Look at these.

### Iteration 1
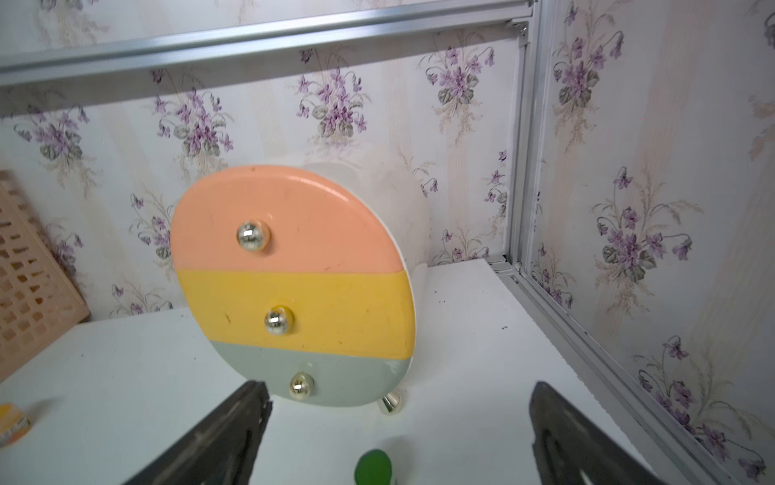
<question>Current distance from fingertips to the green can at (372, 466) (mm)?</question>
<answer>179</answer>

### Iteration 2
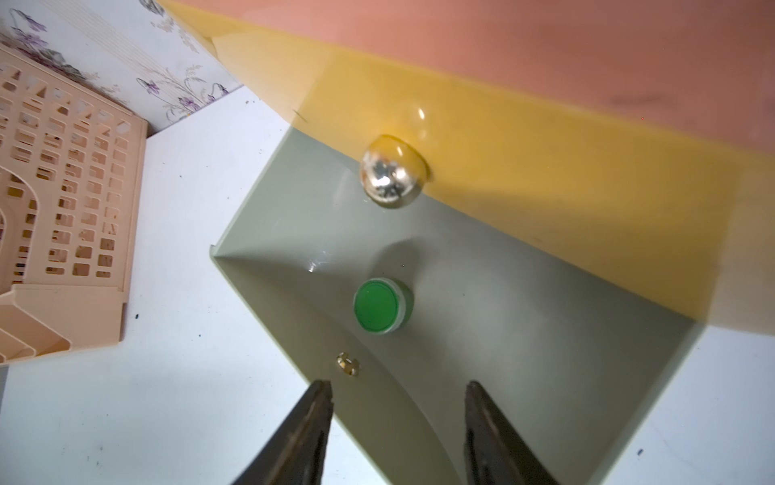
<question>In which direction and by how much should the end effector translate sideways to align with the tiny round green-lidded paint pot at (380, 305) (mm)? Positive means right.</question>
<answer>-8</answer>

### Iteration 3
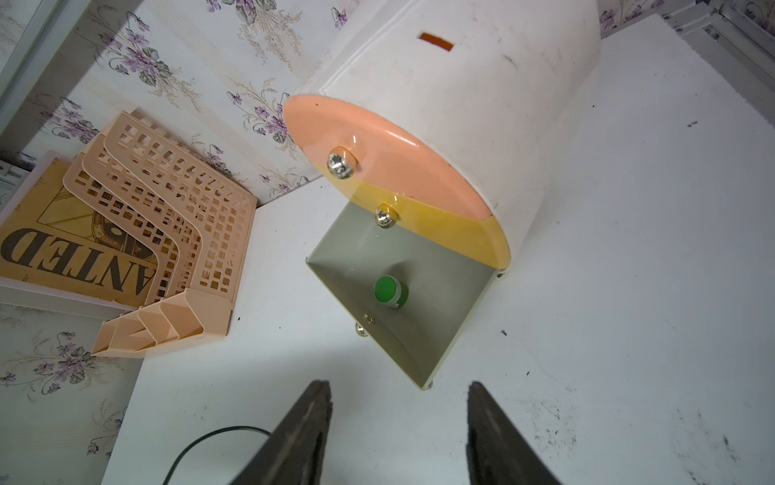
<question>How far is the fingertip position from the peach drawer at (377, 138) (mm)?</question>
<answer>124</answer>
